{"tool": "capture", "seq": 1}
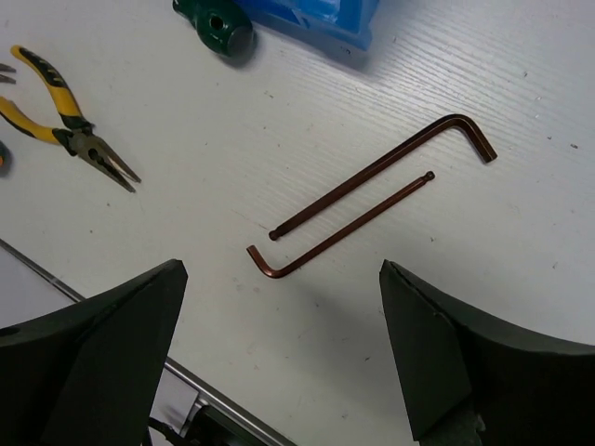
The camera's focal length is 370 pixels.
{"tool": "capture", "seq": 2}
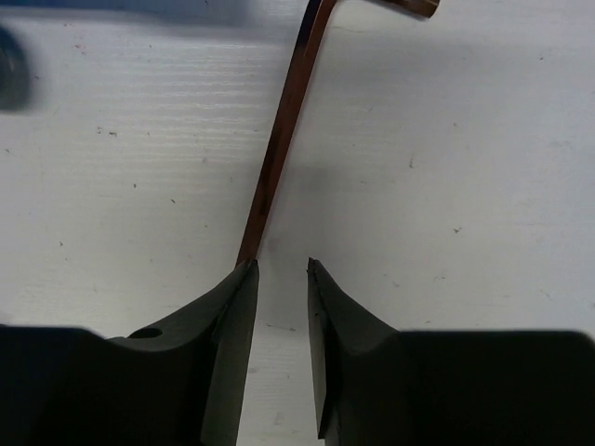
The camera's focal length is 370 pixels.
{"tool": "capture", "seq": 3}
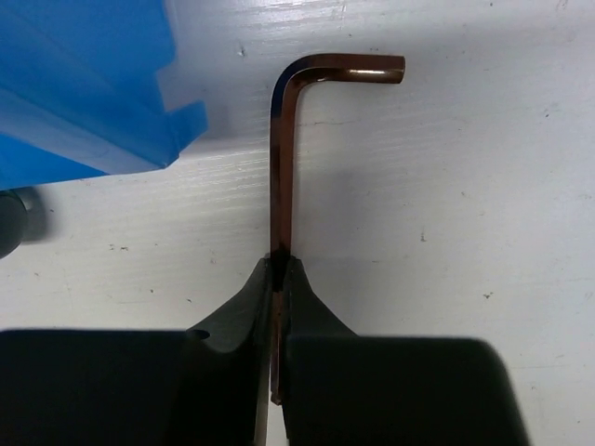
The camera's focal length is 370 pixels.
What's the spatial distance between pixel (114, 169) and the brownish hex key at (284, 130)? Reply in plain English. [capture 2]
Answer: approx 7.2 cm
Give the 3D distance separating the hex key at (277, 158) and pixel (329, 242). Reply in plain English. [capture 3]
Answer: Roughly 3.9 cm.
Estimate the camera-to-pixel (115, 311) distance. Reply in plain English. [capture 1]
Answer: It's 9.3 cm away.
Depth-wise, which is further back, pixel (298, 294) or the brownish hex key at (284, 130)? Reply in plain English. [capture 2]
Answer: Pixel (298, 294) is further.
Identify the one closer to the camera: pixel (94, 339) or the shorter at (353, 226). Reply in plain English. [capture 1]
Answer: Pixel (94, 339).
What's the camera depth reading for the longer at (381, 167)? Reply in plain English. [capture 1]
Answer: Around 24.8 cm.
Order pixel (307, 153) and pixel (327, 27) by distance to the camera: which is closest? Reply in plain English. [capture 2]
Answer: The nearer one is pixel (327, 27).
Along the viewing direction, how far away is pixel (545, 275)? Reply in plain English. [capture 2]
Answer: Close to 18.2 cm.
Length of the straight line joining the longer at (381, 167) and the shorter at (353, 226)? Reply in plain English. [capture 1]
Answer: Best guess: 4.5 cm.
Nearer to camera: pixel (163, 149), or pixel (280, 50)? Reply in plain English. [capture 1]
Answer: That would be pixel (280, 50).
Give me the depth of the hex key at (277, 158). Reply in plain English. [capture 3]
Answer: I'd say 12.7 cm.
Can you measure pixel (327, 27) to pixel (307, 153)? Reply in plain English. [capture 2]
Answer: Just about 4.6 cm.
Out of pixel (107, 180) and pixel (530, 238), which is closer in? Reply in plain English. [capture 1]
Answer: Pixel (530, 238) is closest.
